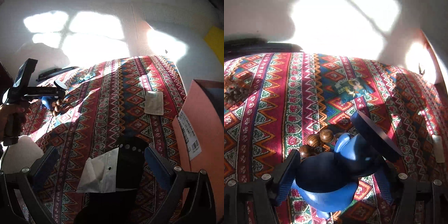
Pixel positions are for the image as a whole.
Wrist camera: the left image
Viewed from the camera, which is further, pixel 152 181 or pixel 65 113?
pixel 65 113

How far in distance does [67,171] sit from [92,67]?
42.6 centimetres

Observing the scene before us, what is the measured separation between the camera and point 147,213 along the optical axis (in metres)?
0.13

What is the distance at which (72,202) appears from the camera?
157mm

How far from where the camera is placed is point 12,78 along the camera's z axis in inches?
26.64

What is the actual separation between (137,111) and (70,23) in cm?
54.2

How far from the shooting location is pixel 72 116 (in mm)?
308

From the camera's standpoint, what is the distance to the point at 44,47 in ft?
1.72

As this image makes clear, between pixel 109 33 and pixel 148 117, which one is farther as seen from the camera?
pixel 109 33

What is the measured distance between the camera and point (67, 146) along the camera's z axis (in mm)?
246

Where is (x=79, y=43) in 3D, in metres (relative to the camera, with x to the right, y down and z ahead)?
(-0.166, -0.367, 0.525)

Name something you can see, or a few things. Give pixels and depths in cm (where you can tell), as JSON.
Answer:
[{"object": "orange box", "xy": [207, 137]}, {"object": "flat sachet", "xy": [154, 103], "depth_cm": 27.3}, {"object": "white pouch", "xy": [101, 174], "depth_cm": 18.6}]

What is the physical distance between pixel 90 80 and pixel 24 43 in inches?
22.47

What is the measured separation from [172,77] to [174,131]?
20.0 centimetres

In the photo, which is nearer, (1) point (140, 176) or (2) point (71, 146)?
(1) point (140, 176)

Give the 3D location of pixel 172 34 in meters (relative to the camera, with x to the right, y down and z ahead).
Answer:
(0.250, -0.314, 0.340)

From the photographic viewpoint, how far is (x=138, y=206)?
13.8 centimetres

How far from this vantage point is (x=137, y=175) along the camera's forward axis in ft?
0.56
